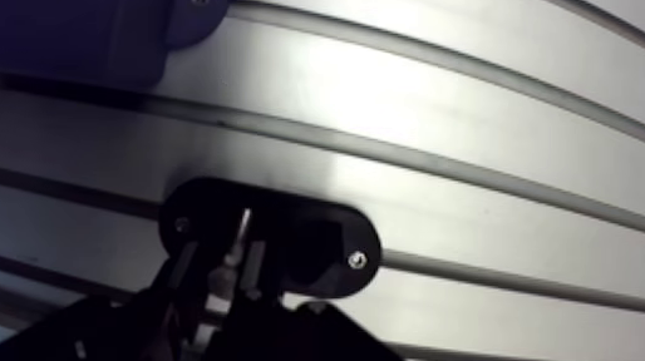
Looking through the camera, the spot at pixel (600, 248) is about 23.8 cm away.
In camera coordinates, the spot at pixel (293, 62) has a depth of 20.9 cm.
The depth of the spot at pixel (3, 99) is 20.2 cm.
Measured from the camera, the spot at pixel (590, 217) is 23.4 cm away.
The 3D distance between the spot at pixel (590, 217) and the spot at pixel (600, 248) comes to 2.2 cm.
